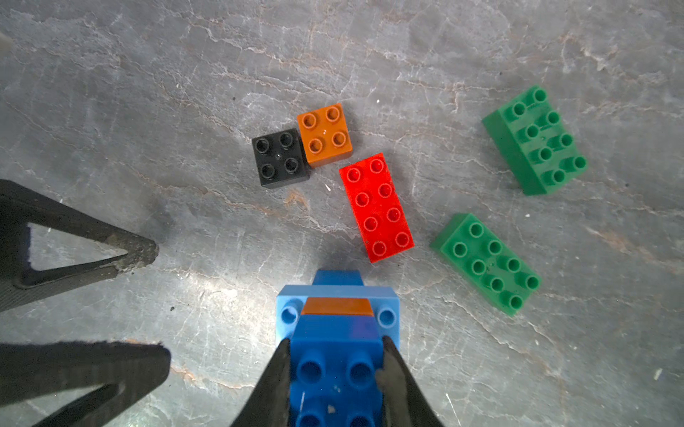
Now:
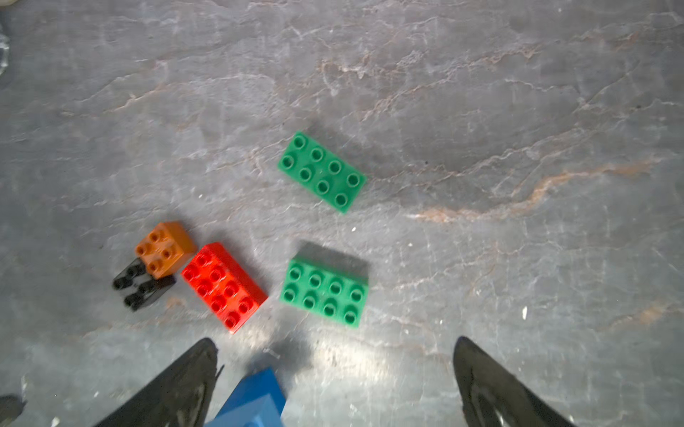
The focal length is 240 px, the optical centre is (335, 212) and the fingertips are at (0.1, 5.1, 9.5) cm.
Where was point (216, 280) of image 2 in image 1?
[383, 196]
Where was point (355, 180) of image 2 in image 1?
[582, 164]
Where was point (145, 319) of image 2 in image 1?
[251, 203]
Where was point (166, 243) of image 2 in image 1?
[340, 129]
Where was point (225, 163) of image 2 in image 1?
[421, 81]
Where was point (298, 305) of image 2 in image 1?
[459, 265]
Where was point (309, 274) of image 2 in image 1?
[490, 237]
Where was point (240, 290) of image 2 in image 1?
[403, 218]
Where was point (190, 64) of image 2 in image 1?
out of view
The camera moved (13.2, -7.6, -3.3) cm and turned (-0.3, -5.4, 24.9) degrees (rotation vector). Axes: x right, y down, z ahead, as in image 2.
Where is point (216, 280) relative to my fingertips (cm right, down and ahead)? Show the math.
Same point in image 1: (383, 196)
Lens distortion: small
With the camera's turn undone = (383, 196) rotated by (0.3, 5.4, -24.9) degrees = (395, 170)
Parallax in x = 395 - 216 = 179 px
Pixels from centre = 395 - 335 = 60 px
Depth = (focal length * move right - pixels from centre * move ahead) / parallax = (240 * 13.2 - 60 * (-3.3)) / 179 = (3168 - (-198)) / 179 = 3366 / 179 = 18.8 cm
Right of the camera ≈ -9.3 cm
Down from the camera ≈ 5.0 cm
Offset = (right, down, depth) - fingertips = (-9.3, 5.0, 18.8) - (0.1, 5.1, 9.5) = (-9.4, -0.1, 9.3) cm
Between the fingers? no
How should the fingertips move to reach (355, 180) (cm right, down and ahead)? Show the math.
Same point in image 1: (582, 164)
Lens distortion: small
With the camera's turn undone = (582, 164) rotated by (0.3, 5.4, -24.9) degrees = (583, 42)
Parallax in x = 583 - 355 = 228 px
Pixels from centre = 583 - 335 = 248 px
Depth = (focal length * move right - pixels from centre * move ahead) / parallax = (240 * 13.2 - 248 * (-3.3)) / 228 = (3168 - (-818.4)) / 228 = 3986.4 / 228 = 17.5 cm
Right of the camera = (x - centre x) * depth / focal length = (355 - 335) * 17.5 / 240 = 1.5 cm
Down from the camera = (y - centre y) * depth / focal length = (180 - 212) * 17.5 / 240 = -2.3 cm
Offset = (right, down, depth) - fingertips = (1.5, -2.3, 17.5) - (0.1, 5.1, 9.5) = (1.4, -7.4, 8.0) cm
Between the fingers? no
